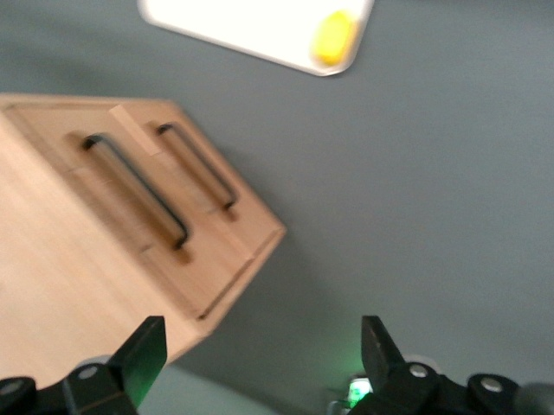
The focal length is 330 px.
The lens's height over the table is 0.595 meters.
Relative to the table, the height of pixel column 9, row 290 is 0.349 meters.
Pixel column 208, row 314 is 0.310 meters above the table.
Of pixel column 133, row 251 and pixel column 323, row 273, pixel column 133, row 251 is higher.
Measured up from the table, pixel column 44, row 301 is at 0.348 meters.
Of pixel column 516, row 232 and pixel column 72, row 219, pixel column 72, row 219 is higher.
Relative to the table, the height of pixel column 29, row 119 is 0.315 meters.
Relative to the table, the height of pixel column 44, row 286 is 0.347 meters.
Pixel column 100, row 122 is 0.225 meters above the table.
